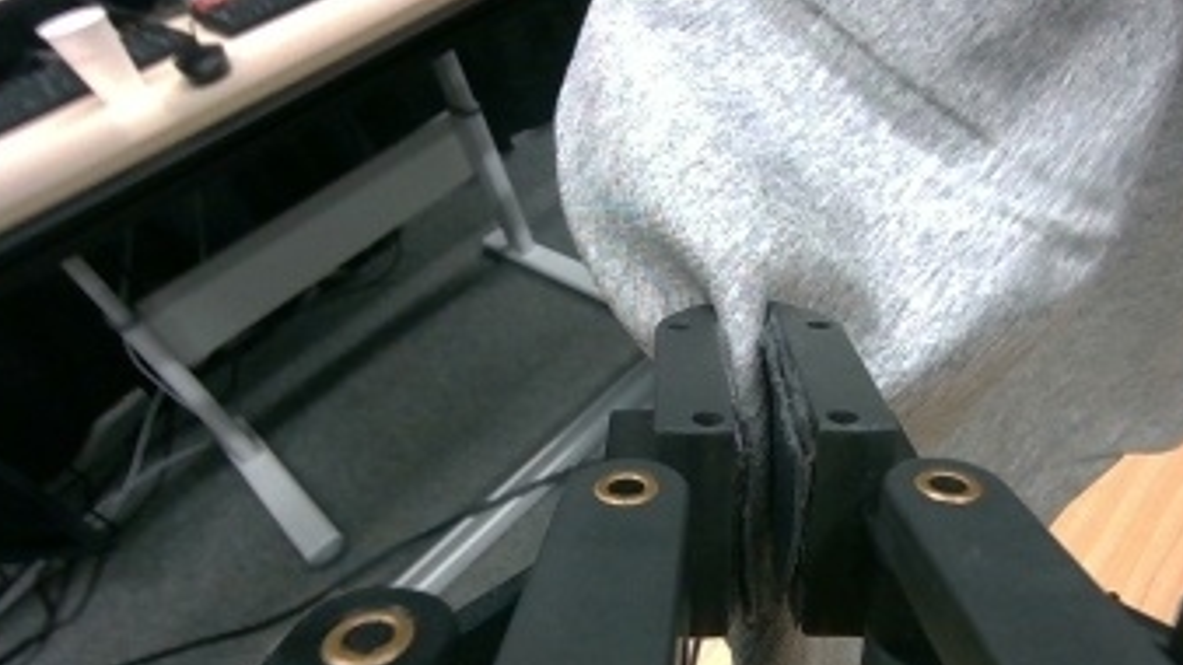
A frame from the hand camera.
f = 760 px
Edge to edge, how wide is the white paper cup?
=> About 65 mm.
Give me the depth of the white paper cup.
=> About 878 mm.
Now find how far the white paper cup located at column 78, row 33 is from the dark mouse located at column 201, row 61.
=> About 123 mm.
